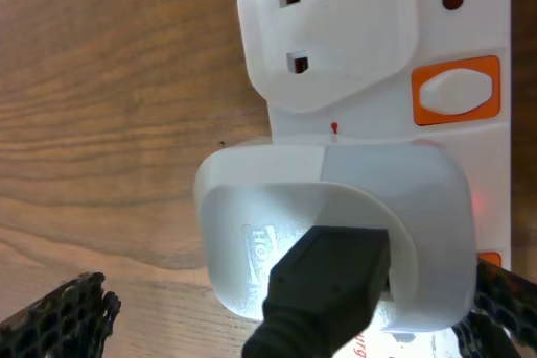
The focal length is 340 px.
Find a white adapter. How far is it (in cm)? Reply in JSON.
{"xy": [379, 55], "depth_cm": 8.6}
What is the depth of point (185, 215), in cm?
17.0
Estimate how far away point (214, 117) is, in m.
0.149
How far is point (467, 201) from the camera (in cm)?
6.8
